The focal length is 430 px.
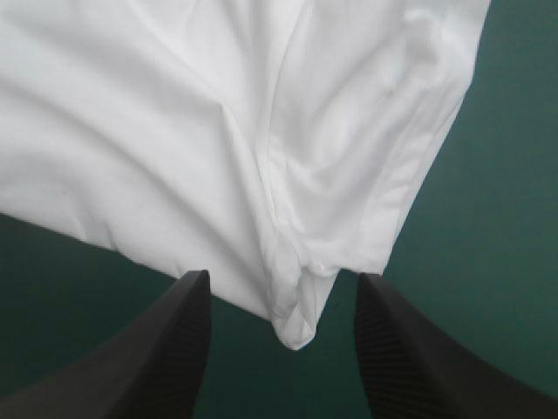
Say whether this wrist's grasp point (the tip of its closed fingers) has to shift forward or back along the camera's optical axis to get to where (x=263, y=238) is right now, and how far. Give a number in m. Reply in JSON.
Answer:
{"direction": "forward", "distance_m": 0.129}

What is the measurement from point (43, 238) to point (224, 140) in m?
0.145

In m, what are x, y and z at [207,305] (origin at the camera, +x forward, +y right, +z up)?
(0.118, -0.019, -0.032)

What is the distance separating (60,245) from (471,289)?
267 millimetres

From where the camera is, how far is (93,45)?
0.908 feet

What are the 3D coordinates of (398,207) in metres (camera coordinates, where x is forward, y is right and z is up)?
(0.261, 0.073, -0.011)

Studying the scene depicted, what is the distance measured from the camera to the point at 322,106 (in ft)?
0.837

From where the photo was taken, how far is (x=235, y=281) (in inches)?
10.77

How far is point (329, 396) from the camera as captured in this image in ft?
0.907

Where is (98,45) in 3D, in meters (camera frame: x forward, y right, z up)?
(0.277, -0.114, 0.091)

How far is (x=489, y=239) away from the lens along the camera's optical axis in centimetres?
25.5

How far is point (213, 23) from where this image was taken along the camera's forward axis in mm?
267

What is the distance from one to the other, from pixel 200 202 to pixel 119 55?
10.6cm

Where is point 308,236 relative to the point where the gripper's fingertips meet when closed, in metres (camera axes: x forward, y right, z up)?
(0.138, 0.017, 0.004)

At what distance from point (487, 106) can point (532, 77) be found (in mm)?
28

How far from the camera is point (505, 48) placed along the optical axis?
0.805 feet

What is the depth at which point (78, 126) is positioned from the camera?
0.282 metres

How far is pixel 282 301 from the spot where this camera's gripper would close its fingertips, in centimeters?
12.2

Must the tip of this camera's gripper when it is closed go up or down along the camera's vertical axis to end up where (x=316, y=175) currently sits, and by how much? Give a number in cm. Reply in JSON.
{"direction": "up", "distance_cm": 4.0}

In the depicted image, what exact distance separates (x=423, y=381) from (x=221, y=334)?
0.759 ft

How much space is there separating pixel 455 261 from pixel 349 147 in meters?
0.093

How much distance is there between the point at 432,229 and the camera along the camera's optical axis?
0.854 ft
